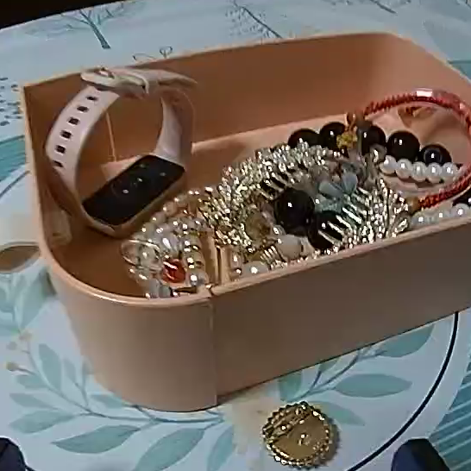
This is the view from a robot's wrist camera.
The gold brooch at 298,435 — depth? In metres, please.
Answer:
Close to 0.141 m.
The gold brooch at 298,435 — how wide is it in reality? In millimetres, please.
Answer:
Close to 19 mm.
